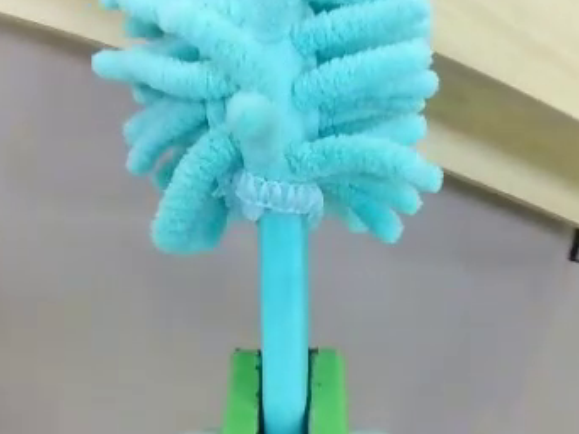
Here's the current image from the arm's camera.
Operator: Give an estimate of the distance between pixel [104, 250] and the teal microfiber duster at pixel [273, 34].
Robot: 47.6 cm
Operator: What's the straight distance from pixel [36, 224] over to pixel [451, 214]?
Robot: 40.3 cm
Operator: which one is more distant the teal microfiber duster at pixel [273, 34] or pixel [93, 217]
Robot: pixel [93, 217]
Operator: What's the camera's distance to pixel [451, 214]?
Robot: 60.4 cm
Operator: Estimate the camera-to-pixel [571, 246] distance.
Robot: 62.9 cm
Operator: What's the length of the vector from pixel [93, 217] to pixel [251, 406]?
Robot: 46.0 cm
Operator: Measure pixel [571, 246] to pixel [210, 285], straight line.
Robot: 39.2 cm
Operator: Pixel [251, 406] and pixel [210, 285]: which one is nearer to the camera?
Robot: pixel [251, 406]
